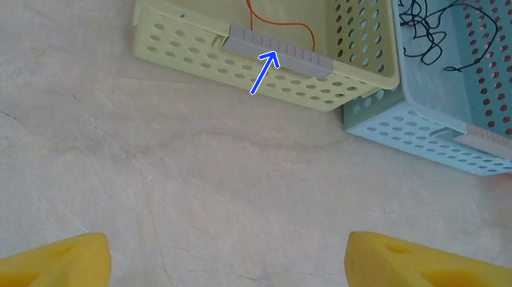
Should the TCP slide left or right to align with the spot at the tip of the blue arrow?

Right.

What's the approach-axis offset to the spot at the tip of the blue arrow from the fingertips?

~15.8 cm.

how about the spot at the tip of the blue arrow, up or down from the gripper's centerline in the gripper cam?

Up.

